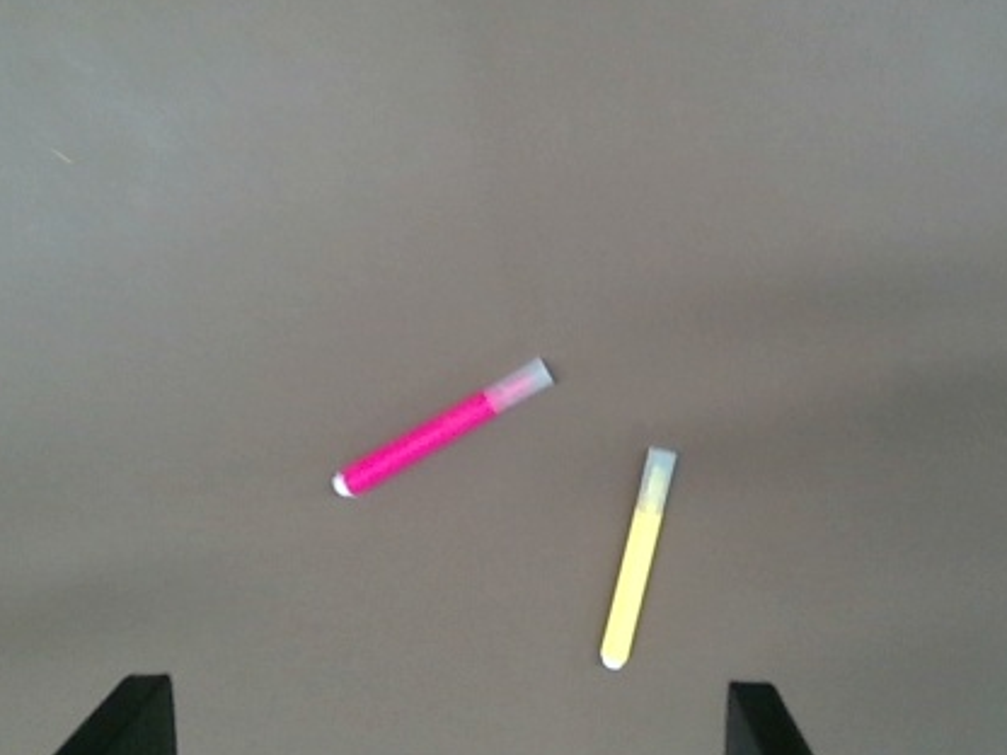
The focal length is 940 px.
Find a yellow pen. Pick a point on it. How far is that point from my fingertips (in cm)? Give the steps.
Where the fingertips would meet: pixel (459, 702), depth ~ 16.4 cm
Yellow pen: pixel (657, 460), depth ~ 51.9 cm
Forward = object depth - fingertip depth = 51.9 - 16.4 = 35.5 cm
Right of the fingertips ~ 8.6 cm
Down from the fingertips ~ -0.5 cm
Distance = sqrt(forward**2 + right**2 + down**2) = sqrt(35.5**2 + 8.6**2 + (-0.5)**2) = 36.5 cm
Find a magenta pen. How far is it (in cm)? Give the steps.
Pixel: (458, 419)
Opposite edges: (338, 490), (547, 369)
Span in the image = sqrt((547 - 338)**2 + (490 - 369)**2) = 241 px
Real span ~ 13.3 cm
Distance from the camera = focal length * real span / span in the image = 940 * 13.3 / 241 = 51.9 cm
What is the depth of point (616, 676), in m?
0.550
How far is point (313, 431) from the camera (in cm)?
51.5
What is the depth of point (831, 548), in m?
0.535
